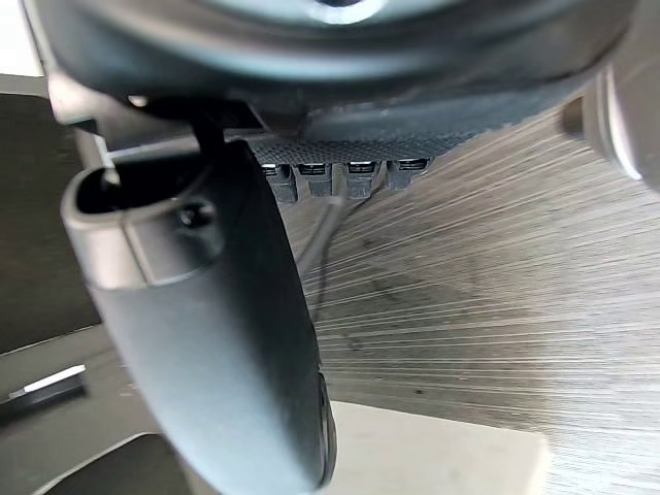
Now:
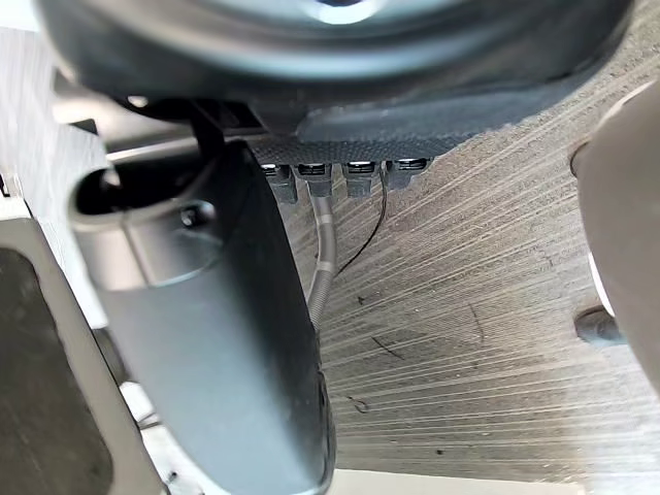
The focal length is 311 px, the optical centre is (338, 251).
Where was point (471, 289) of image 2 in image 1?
[473, 239]
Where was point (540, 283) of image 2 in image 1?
[540, 237]
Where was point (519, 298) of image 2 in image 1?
[517, 251]
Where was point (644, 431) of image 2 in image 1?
[616, 392]
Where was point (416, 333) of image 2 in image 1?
[413, 279]
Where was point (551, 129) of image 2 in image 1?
hidden
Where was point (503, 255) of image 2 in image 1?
[510, 206]
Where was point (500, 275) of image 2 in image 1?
[503, 227]
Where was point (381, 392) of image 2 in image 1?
[373, 332]
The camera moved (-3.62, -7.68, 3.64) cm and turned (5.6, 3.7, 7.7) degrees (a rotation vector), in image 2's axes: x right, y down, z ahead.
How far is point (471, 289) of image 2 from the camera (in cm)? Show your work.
In image 1: (473, 239)
Lens distortion: small
Without the rotation = (473, 239) rotated by (-5.6, -3.7, -7.7) degrees = (449, 253)
Disparity in y = 253 - 289 = -36 px
Pixels from centre = 253 - 251 = 2 px
Depth = (focal length × move down - pixels from centre × move ahead) / disparity = (311 × (-7.68) - 2 × 3.64) / (-36) = (-2388.48 - 7.28) / (-36) = -2395.76 / (-36) = 66.5 cm
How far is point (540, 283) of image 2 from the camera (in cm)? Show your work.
In image 1: (540, 237)
Lens distortion: small
Without the rotation = (540, 237) rotated by (-5.6, -3.7, -7.7) degrees = (510, 243)
Disparity in y = 243 - 283 = -40 px
Pixels from centre = 243 - 251 = -8 px
Depth = (focal length × move down - pixels from centre × move ahead) / disparity = (311 × (-7.68) - (-8) × 3.64) / (-40) = (-2388.48 - (-29.12)) / (-40) = -2359.36 / (-40) = 59.0 cm
